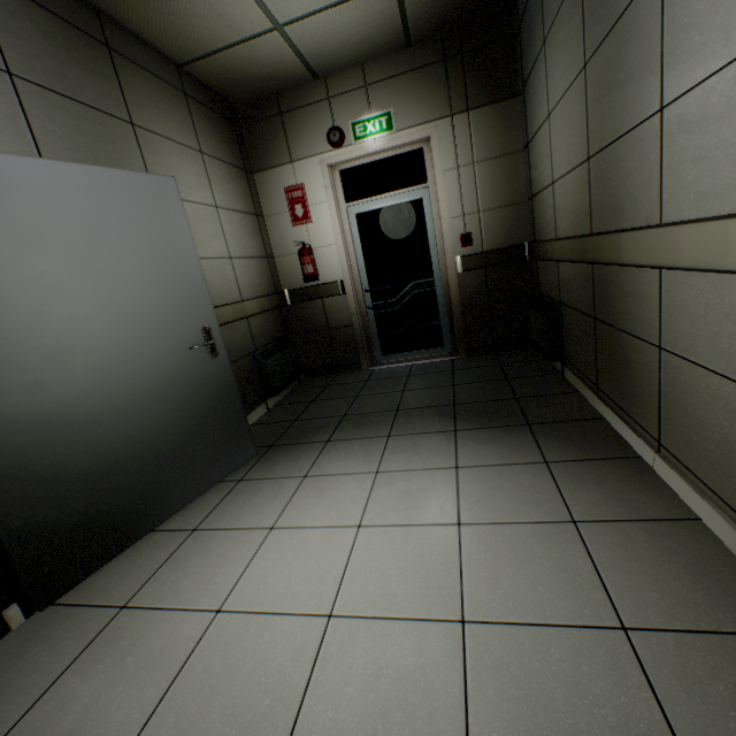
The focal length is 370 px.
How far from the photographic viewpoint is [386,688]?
114cm

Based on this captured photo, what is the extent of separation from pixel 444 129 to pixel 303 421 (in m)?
3.36

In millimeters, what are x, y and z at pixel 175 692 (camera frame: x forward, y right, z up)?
(1250, -654, -1104)

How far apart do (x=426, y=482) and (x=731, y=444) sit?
133 cm

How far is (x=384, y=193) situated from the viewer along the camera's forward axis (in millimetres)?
4340

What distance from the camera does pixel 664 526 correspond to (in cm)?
152

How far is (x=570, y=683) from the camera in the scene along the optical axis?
1057mm

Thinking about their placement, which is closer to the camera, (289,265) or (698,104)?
(698,104)

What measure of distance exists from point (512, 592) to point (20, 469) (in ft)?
7.07

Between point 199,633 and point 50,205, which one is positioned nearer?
point 199,633

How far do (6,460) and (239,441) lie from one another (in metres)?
1.30

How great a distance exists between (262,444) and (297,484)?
864 millimetres

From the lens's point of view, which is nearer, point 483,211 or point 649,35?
point 649,35

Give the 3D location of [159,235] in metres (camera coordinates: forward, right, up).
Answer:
(2.28, -1.29, 0.82)

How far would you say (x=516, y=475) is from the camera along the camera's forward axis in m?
2.04

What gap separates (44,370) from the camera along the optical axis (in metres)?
1.75

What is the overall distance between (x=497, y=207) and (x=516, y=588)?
12.3ft

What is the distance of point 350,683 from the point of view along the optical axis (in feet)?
3.84

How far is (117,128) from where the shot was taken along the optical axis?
2.59 meters

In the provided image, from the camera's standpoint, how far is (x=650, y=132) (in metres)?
1.55

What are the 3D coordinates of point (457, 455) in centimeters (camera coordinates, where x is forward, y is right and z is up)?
(236, 57, -56)

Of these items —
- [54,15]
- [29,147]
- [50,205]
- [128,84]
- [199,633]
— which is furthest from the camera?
[128,84]

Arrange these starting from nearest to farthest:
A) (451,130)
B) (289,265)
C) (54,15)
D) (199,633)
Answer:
(199,633)
(54,15)
(451,130)
(289,265)
